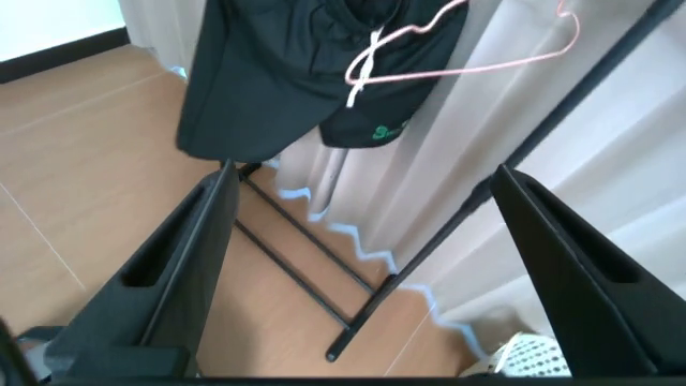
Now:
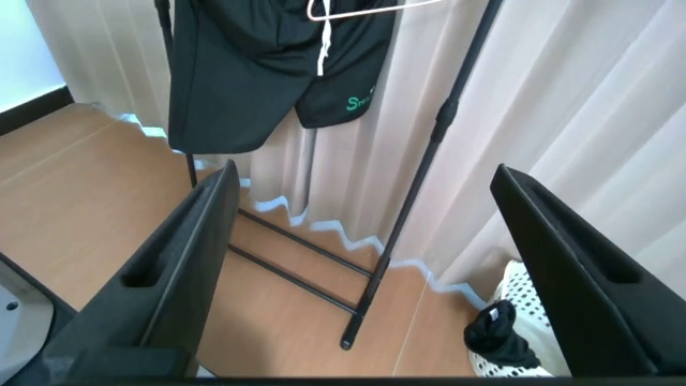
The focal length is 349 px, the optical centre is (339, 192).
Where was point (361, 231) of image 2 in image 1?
[376, 245]
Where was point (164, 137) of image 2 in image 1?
hidden
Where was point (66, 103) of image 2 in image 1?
[124, 43]
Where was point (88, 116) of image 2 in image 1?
[142, 60]
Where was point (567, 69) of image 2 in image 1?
[646, 164]
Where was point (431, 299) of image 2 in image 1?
[429, 331]
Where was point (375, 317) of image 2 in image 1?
[367, 336]
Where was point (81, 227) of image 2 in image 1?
[112, 177]
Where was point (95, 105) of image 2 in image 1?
[150, 50]
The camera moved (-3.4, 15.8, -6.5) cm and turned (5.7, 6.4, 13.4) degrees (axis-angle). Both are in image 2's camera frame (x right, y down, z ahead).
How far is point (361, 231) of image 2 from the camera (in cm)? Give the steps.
In image 1: (376, 245)
Lens distortion: small
Without the rotation = (376, 245) rotated by (-5.7, -6.4, -13.4) degrees = (353, 275)
Shift in y = 275 - 231 = 44 px
Pixels from centre = 275 - 192 = 83 px
Depth = (focal length · move down - pixels from centre · move ahead) / shift = (349 · 15.8 - 83 · (-6.5)) / 44 = (5514.2 - (-539.5)) / 44 = 6053.7 / 44 = 137.6 cm
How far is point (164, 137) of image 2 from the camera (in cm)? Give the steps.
In image 1: hidden, so can't triangulate
Depth ≈ 169.0 cm
